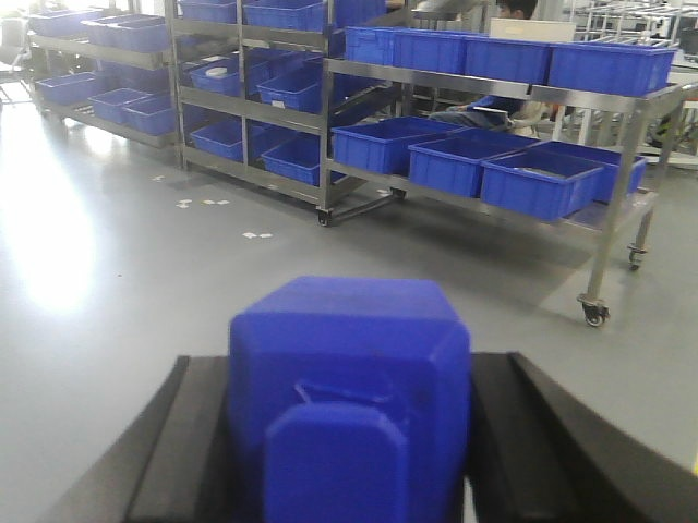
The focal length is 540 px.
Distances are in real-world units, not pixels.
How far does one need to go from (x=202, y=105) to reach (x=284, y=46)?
810mm

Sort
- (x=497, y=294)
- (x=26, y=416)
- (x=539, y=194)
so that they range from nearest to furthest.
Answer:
(x=26, y=416) → (x=539, y=194) → (x=497, y=294)

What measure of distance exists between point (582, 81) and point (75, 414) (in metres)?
1.94

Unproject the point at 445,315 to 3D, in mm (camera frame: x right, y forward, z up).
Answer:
(16, 92, -12)

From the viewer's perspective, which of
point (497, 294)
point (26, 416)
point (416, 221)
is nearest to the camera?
point (26, 416)

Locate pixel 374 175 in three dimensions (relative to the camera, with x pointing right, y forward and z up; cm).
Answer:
(11.8, 249.1, 31.0)

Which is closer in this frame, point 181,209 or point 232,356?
point 232,356

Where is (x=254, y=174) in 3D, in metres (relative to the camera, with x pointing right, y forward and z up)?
(-0.554, 3.180, 0.401)

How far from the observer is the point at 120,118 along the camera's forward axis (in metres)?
3.77

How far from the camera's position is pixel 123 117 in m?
3.75

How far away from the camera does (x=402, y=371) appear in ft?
0.26

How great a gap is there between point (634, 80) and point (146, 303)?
192.0 centimetres

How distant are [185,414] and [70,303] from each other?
2282 millimetres

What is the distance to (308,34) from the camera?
2575mm

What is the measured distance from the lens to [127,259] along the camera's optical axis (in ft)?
8.02

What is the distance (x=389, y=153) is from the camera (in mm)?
2439

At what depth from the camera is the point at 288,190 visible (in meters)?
2.99

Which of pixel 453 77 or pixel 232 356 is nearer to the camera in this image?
pixel 232 356

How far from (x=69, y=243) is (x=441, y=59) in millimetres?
1890

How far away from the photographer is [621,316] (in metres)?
2.10

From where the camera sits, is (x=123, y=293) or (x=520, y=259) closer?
(x=123, y=293)

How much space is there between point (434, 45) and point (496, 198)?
670 mm

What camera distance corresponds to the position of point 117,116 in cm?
380.3
